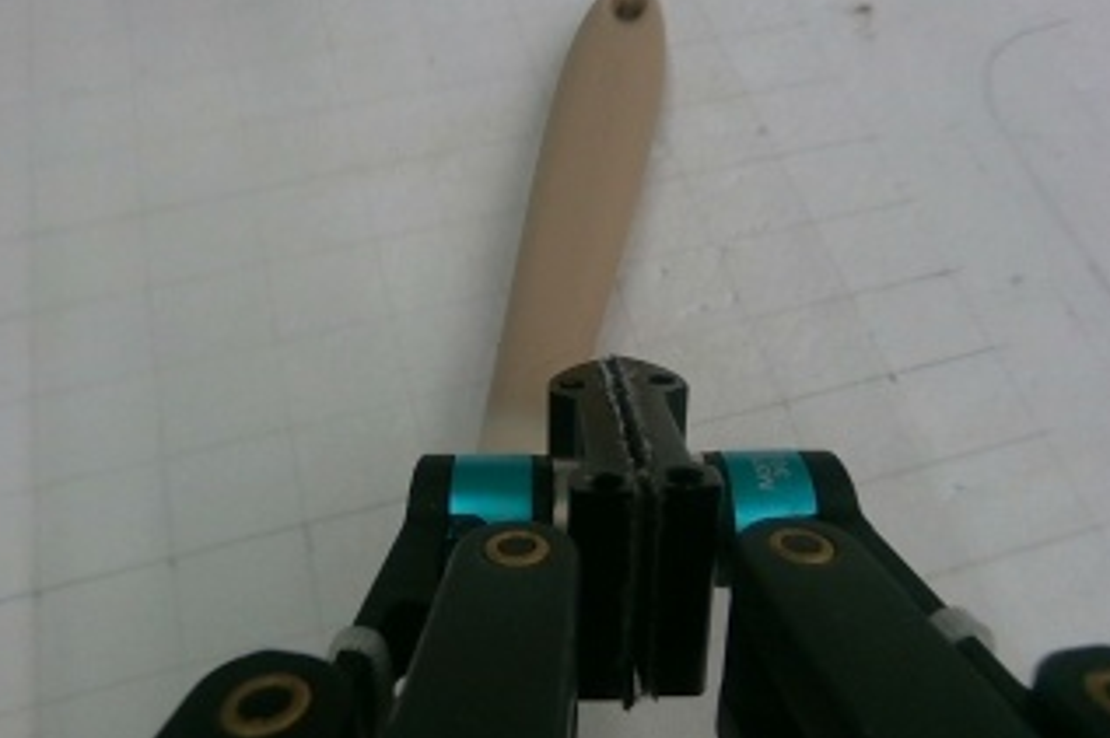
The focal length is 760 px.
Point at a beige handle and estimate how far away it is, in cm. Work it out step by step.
Pixel: (607, 99)
Opposite edges: (529, 209), (625, 231)
Span in pixels = sqrt((625 - 529)^2 + (231 - 209)^2) = 98 px
True span ≈ 2.1 cm
Distance = focal length * true span / span in pixels = 760 * 2.1 / 98 = 16.3 cm
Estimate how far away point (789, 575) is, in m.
0.064
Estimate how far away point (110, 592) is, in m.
0.133
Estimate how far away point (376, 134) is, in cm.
17.6
